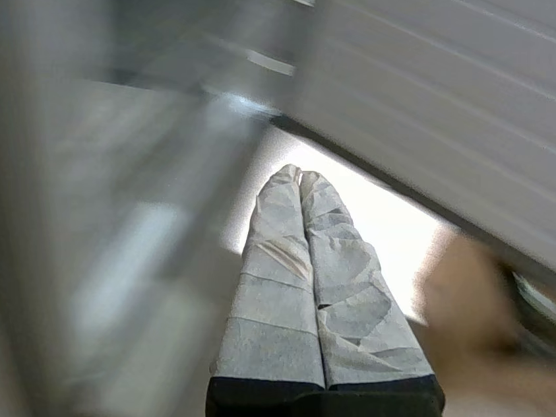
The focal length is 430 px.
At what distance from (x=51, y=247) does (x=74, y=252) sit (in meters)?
0.020

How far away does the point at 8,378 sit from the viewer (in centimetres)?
24.3

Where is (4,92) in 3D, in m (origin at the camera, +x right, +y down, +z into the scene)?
(-0.105, -0.045, 0.159)

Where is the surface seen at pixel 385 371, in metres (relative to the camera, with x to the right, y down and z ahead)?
(0.018, 0.027, 0.072)

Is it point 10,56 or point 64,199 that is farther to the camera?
point 64,199

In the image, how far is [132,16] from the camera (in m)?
0.196

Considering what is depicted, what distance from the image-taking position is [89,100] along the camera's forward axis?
19.8 centimetres

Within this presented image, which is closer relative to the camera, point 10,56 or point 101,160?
point 10,56

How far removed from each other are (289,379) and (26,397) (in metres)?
0.276

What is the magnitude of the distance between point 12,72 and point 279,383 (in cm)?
15.7

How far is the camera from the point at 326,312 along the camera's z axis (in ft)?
0.264

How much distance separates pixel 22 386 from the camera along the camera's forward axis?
259 mm

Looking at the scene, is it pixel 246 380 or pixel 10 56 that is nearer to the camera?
pixel 246 380

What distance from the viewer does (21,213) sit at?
0.194 meters

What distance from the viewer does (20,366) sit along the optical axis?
247mm

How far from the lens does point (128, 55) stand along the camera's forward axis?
0.206 meters

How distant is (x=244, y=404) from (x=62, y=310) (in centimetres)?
23.4

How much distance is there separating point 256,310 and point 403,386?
0.092ft

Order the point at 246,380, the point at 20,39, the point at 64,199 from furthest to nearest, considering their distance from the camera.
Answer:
the point at 64,199
the point at 20,39
the point at 246,380

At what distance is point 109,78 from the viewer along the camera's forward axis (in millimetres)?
203

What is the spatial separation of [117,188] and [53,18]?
106 millimetres

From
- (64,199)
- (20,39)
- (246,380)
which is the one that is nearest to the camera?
(246,380)

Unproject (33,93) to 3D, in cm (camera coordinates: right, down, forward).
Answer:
(-10.0, -4.7, 17.0)
